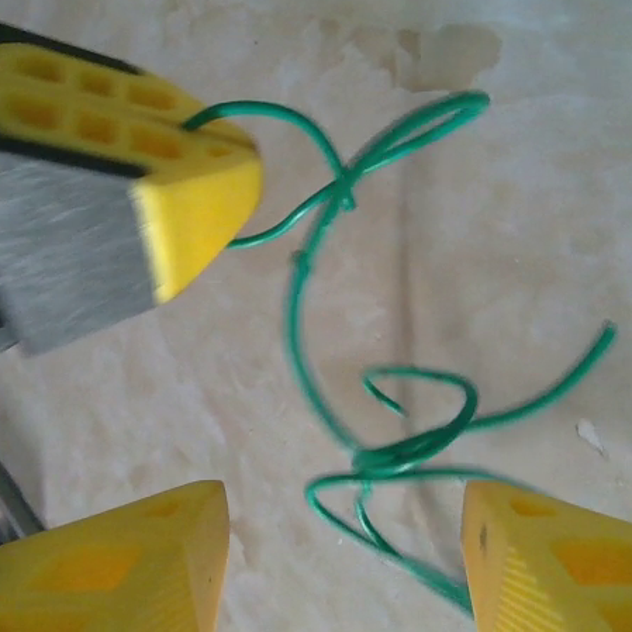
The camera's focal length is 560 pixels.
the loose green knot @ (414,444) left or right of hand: right
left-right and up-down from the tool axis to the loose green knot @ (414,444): right 2.3 cm, then down 5.0 cm
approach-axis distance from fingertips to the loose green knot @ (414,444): 7.5 cm
